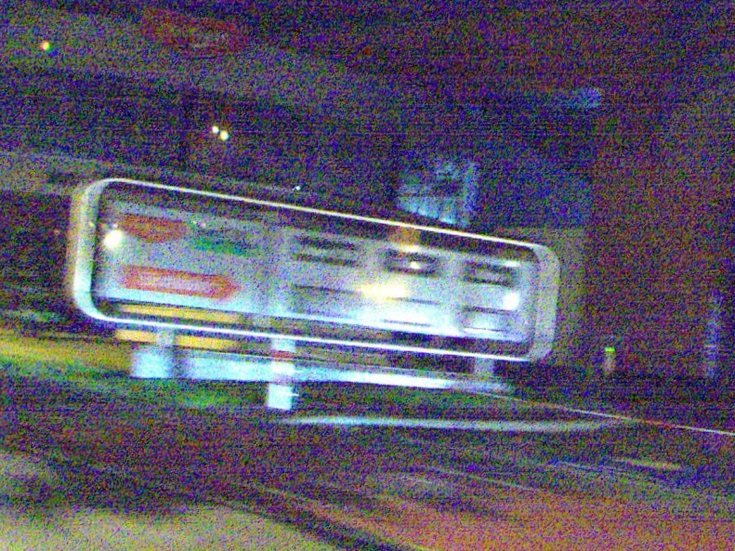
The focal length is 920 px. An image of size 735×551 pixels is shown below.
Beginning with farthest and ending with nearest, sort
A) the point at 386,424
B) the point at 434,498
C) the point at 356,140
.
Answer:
the point at 356,140
the point at 386,424
the point at 434,498

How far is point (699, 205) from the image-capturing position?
40.5 meters

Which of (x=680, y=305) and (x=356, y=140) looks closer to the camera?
(x=680, y=305)

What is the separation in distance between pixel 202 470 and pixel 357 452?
2.26m

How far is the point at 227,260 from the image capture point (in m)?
15.4

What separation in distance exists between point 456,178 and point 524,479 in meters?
43.3

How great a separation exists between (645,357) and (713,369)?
3221mm

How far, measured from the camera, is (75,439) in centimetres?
912

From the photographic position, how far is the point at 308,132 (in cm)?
4670

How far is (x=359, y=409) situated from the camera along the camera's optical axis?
498 inches

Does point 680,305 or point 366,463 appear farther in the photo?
point 680,305

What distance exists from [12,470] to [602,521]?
4.68 meters

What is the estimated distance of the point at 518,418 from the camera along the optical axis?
1288 centimetres

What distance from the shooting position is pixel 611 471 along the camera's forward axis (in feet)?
31.8

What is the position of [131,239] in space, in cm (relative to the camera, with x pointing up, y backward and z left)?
(50, -1501, 354)

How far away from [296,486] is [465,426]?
16.9ft

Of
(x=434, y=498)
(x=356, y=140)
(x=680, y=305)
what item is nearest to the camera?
(x=434, y=498)

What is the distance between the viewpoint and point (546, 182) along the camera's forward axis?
171 feet

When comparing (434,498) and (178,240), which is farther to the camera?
(178,240)

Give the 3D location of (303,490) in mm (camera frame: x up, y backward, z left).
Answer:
(-1676, -7522, 511)

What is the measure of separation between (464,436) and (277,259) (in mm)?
5264

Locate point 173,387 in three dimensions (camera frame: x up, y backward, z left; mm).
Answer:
(-1622, -14193, 2827)

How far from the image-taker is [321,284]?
1582cm
